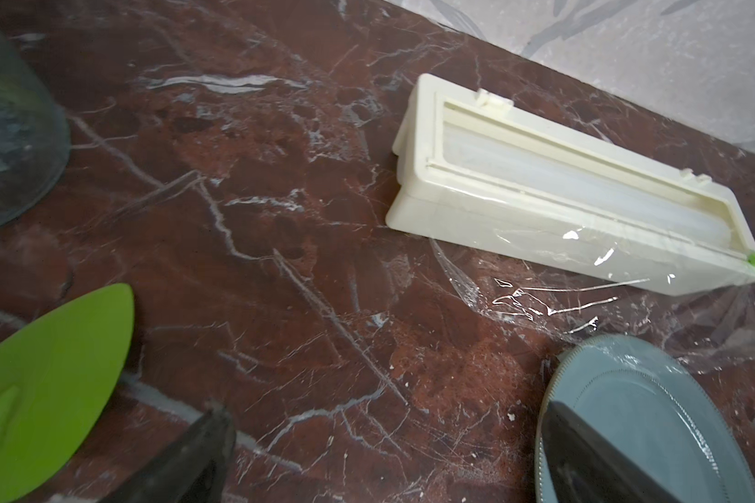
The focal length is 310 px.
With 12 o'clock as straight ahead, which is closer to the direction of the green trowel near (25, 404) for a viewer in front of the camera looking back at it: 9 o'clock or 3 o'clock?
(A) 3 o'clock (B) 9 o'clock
(A) 3 o'clock
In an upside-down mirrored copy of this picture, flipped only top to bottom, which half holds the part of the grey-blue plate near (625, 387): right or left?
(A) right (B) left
(A) right
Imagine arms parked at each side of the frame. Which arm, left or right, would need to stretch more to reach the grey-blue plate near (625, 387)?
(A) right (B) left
(B) left
